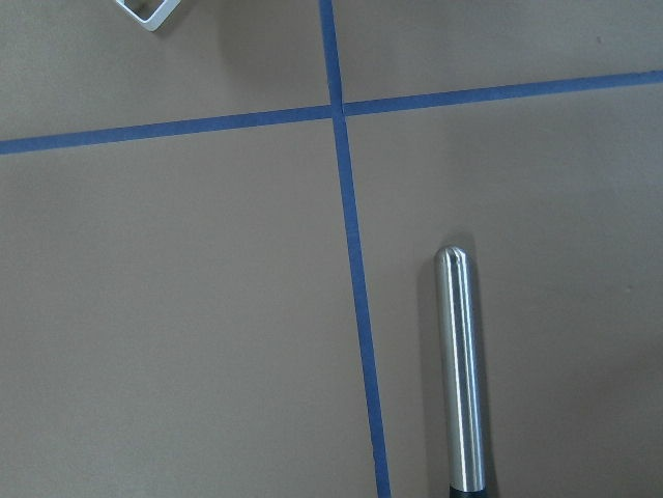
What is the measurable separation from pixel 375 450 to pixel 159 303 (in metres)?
0.195

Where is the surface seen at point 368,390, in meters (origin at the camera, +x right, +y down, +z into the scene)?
(0.027, 0.104, 0.362)

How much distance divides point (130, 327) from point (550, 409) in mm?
322

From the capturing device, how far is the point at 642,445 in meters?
0.372

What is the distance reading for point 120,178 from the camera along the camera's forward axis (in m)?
0.352

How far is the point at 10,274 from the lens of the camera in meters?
0.350

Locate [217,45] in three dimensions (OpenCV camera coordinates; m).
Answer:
(-0.085, -0.152, 0.354)

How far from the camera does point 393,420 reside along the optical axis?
363mm

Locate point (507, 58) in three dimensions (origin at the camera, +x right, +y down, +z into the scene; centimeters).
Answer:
(13.2, -14.6, 36.4)

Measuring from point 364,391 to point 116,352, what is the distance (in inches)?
7.28

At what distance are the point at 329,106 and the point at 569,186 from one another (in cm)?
19.1

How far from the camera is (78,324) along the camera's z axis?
0.352m

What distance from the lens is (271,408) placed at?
1.178 ft

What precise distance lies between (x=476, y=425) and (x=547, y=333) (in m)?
0.089

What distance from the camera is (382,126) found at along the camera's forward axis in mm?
360

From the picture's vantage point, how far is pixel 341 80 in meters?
0.358

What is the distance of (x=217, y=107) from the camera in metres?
0.355

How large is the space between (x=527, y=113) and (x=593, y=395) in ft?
0.726
